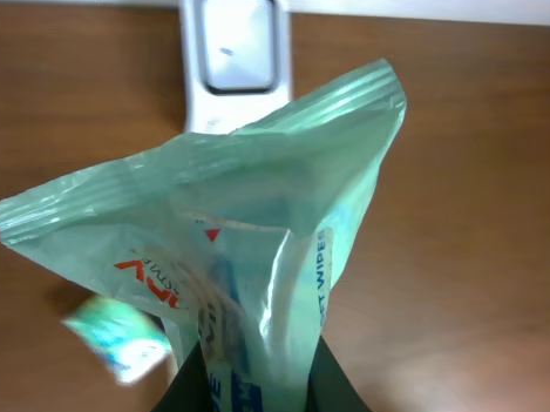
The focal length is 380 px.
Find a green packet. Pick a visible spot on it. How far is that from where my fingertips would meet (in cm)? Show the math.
Where the fingertips would meet: pixel (261, 344), depth ~ 9.5 cm
Green packet: pixel (119, 332), depth ~ 30.7 cm
Forward = object depth - fingertip depth = 30.7 - 9.5 = 21.2 cm
Right of the fingertips ~ -11.7 cm
Down from the fingertips ~ 6.6 cm
Total distance = sqrt(forward**2 + right**2 + down**2) = sqrt(21.2**2 + (-11.7)**2 + 6.6**2) = 25.1 cm
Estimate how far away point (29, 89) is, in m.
0.339
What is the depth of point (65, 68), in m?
0.350
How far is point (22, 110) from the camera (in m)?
0.336
